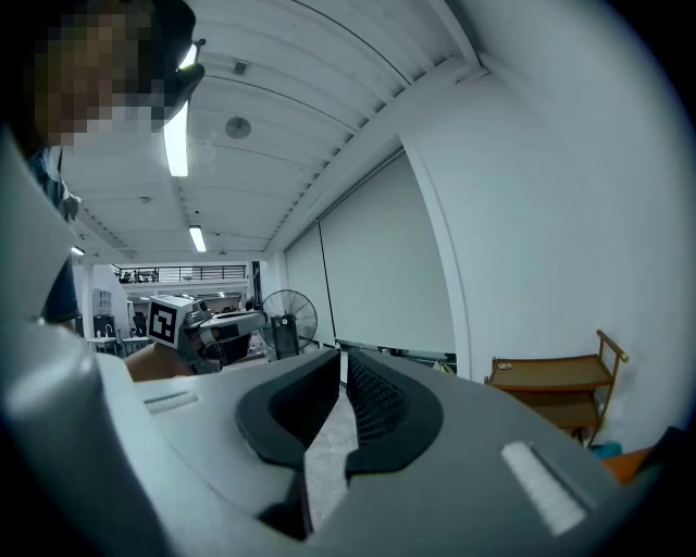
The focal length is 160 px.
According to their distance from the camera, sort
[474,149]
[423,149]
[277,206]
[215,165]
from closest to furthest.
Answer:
1. [474,149]
2. [423,149]
3. [215,165]
4. [277,206]

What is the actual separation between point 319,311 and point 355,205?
5.952 ft

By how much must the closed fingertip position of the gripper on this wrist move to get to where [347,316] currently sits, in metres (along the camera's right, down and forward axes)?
(0.008, 0.495, 2.105)

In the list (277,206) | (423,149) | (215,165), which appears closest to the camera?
(423,149)

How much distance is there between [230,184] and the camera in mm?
1790

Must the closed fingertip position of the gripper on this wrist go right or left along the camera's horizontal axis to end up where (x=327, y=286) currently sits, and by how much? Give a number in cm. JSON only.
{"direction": "left", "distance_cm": 29.4}

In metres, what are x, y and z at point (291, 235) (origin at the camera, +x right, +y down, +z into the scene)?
(-1.066, -0.780, 3.036)

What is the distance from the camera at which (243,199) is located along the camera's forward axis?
7.051 ft

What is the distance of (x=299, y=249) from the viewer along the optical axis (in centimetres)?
319.7

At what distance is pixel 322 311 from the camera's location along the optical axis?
8.876ft

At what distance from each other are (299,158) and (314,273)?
1.757 m

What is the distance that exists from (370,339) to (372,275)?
0.780 m

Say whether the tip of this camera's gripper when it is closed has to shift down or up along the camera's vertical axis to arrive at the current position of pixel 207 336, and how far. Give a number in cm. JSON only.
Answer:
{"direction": "down", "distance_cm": 4.0}

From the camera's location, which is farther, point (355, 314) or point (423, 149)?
point (355, 314)

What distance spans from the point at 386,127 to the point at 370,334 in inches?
88.36

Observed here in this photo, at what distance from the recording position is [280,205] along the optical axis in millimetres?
2552

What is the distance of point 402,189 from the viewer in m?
1.471

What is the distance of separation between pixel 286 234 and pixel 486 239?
3078mm

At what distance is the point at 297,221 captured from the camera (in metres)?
2.651

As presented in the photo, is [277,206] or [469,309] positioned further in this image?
[277,206]

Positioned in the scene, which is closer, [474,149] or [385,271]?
[474,149]

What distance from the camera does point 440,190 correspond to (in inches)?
40.69

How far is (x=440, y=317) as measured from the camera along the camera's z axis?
1.253 metres

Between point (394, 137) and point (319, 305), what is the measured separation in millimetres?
2523

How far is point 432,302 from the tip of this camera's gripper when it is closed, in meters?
1.427

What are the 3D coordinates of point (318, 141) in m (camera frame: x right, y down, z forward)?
(-0.338, -1.553, 1.585)

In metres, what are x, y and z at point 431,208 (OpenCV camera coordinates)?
(0.628, -0.507, 1.106)
